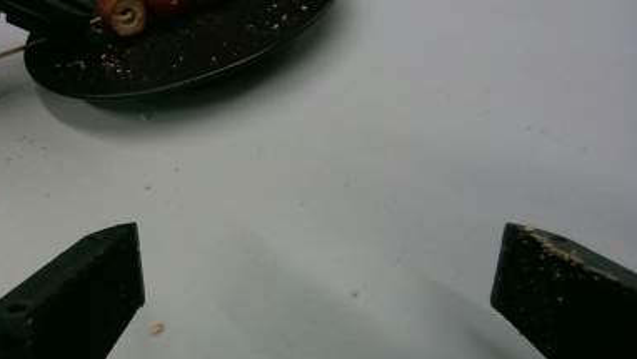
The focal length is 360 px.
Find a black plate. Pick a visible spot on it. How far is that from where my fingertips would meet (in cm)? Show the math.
Where the fingertips would meet: pixel (311, 228), depth: about 11.2 cm
Black plate: pixel (190, 49), depth: about 21.5 cm
Ahead = object depth - fingertip depth = 21.5 - 11.2 = 10.3 cm
Right of the fingertips: about -6.3 cm
Down from the fingertips: about -9.9 cm
Straight-line distance = sqrt(ahead^2 + right^2 + down^2) = sqrt(10.3^2 + (-6.3)^2 + (-9.9)^2) = 15.6 cm
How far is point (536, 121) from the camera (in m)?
0.152
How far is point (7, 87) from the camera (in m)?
0.248
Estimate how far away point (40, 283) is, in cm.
6.4
